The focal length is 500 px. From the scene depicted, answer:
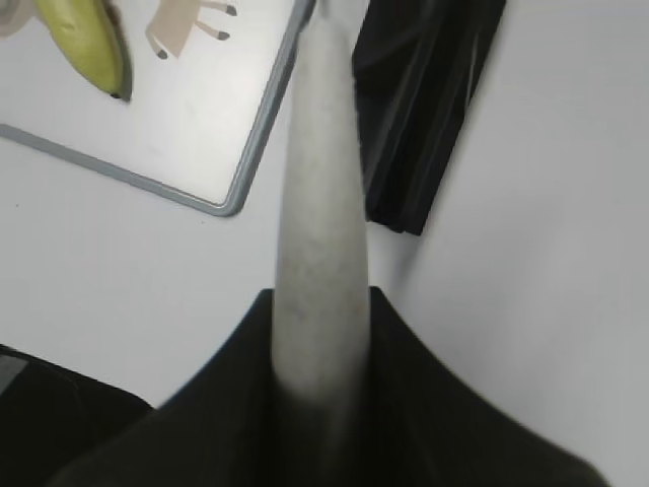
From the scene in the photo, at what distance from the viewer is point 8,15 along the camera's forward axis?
0.302 m

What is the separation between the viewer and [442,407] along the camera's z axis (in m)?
0.072

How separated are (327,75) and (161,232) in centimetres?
24.0

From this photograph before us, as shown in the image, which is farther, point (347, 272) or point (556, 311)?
point (556, 311)

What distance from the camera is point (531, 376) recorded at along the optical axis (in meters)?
0.323

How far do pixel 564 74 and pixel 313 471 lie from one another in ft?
0.976

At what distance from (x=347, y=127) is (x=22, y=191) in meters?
0.290

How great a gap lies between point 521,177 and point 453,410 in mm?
268

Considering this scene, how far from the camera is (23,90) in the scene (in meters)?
0.307

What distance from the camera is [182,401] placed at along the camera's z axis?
0.244ft

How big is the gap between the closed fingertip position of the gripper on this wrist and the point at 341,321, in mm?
35

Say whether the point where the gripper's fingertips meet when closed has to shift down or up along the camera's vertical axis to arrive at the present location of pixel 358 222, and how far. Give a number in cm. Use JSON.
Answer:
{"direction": "up", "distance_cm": 2.6}

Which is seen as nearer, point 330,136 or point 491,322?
point 330,136

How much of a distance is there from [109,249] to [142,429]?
0.275m

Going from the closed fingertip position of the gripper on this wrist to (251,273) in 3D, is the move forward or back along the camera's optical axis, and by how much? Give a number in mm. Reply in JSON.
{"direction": "forward", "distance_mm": 197}

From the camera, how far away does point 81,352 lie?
32.2 centimetres

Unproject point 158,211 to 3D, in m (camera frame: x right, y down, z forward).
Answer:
(-0.106, -0.008, 0.315)

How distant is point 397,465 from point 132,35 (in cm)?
30.2

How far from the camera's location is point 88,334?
32.2cm

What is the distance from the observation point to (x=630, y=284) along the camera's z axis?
12.49 inches

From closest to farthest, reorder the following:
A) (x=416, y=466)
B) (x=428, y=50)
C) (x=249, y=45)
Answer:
(x=416, y=466), (x=428, y=50), (x=249, y=45)

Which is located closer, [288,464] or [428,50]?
[288,464]

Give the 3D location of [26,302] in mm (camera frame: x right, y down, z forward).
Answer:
(-191, 50, 320)

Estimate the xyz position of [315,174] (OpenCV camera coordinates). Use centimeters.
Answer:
(-0.2, -1.0, 9.4)

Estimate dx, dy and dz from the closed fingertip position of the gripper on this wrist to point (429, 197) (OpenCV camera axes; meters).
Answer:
(0.065, -0.043, 0.189)

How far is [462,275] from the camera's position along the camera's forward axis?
1.042ft

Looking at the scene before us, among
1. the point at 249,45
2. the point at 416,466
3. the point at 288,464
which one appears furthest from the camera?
the point at 249,45
